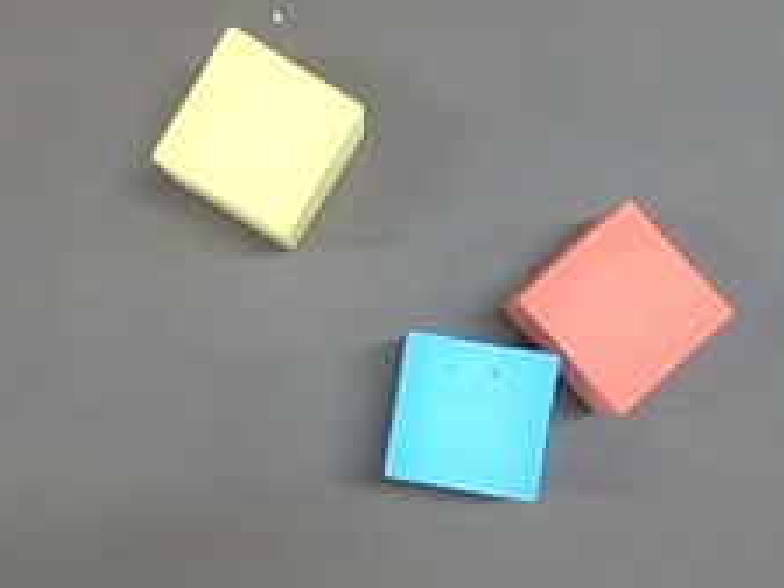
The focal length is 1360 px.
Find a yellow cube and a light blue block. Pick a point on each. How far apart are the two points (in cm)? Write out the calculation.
Yellow cube: at (260, 141), depth ≈ 52.7 cm
Light blue block: at (470, 428), depth ≈ 53.4 cm
Gap in the image plane ≈ 13.8 cm
Depth gap = 53.4 - 52.7 = 0.7 cm
Distance = sqrt(gap in the image plane^2 + depth gap^2) = sqrt(13.8^2 + 0.7^2) = 13.8 cm
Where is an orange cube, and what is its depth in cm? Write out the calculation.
Location: (617, 306)
Edges: (565, 252), (674, 370)
Size in the image = sqrt((674 - 565)^2 + (370 - 252)^2) = 161 px
Physical size ≈ 6.3 cm
Depth = focal length * physical size / size in the image = 1360 * 6.3 / 161 = 53.2 cm
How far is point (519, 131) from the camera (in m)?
0.584
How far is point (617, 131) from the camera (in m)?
0.583
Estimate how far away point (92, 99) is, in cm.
58.7
